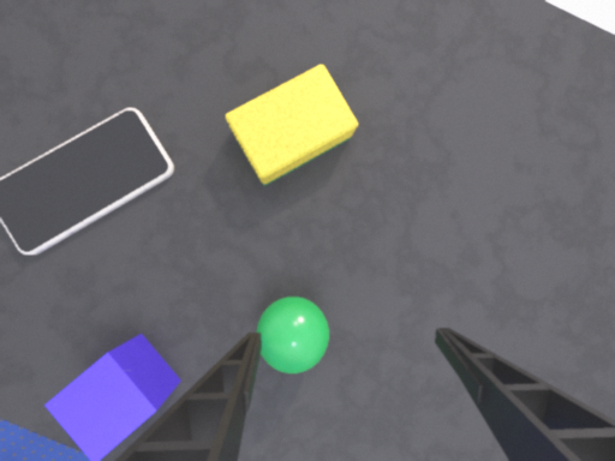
<question>If you stretched a string from the phone @ (81,181) straight to the ball @ (293,335), how long would it be?
A) 172.6cm
B) 21.7cm
C) 86.5cm
D) 43.4cm</question>
<answer>B) 21.7cm</answer>
<question>Tell me the distance from the viewpoint to the ball @ (293,335).
A) 22.6cm
B) 46.0cm</question>
<answer>A) 22.6cm</answer>
<question>Point (154,76) or the block @ (114,396): which one is farther away from the camera?
A) point (154,76)
B) the block @ (114,396)</question>
<answer>A) point (154,76)</answer>
<question>Tell me the distance from the viewpoint to the phone @ (81,181).
A) 121.5cm
B) 257.4cm
C) 27.0cm
D) 57.3cm</question>
<answer>C) 27.0cm</answer>
<question>Give the depth of the sponge @ (292,124) relative to the camera.
A) 13.4cm
B) 26.1cm
C) 98.5cm
D) 50.7cm</question>
<answer>B) 26.1cm</answer>
